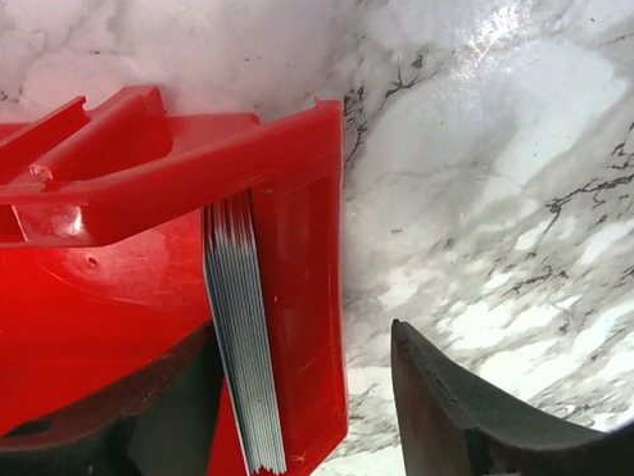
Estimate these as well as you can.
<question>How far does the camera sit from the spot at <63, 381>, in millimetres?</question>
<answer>193 mm</answer>
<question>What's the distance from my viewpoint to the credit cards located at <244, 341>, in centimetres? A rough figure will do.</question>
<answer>13 cm</answer>
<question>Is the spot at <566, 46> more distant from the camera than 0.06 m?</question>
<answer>yes</answer>
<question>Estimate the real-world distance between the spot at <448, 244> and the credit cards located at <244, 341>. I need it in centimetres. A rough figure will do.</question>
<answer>8 cm</answer>
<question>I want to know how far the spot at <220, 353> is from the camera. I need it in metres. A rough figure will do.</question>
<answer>0.14 m</answer>
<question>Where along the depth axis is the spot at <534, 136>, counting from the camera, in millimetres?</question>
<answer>152 mm</answer>
